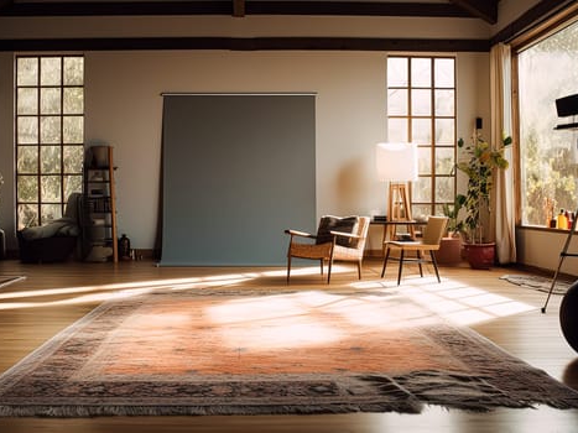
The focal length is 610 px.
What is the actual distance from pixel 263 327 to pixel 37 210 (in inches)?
217

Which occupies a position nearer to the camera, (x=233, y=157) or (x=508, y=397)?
(x=508, y=397)

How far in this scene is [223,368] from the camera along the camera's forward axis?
3.13m

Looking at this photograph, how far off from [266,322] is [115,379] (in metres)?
1.56

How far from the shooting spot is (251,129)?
27.4ft

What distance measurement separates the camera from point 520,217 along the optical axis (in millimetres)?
7876

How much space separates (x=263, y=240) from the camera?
325 inches

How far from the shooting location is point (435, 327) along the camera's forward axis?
13.8ft

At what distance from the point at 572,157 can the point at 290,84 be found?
3.71m

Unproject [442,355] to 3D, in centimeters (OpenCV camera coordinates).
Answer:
(86, 78, 344)

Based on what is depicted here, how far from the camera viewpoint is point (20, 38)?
27.2 ft

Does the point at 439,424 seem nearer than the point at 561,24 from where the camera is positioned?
Yes

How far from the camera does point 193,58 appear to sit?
8416mm

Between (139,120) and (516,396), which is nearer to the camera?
(516,396)

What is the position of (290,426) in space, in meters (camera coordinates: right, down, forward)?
(0.00, 0.82, 2.38)

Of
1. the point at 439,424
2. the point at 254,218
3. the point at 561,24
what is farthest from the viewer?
the point at 254,218

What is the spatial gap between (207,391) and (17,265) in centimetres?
571

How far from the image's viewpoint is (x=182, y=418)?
2.44m

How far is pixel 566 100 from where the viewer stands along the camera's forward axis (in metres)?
4.50

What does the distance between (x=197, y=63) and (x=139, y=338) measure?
18.0 ft

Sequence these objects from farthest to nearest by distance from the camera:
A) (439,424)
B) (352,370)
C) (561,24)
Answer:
(561,24), (352,370), (439,424)

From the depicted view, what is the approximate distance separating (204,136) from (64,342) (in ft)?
16.6

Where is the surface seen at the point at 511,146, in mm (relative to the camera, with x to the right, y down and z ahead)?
(2861, -900, 7926)
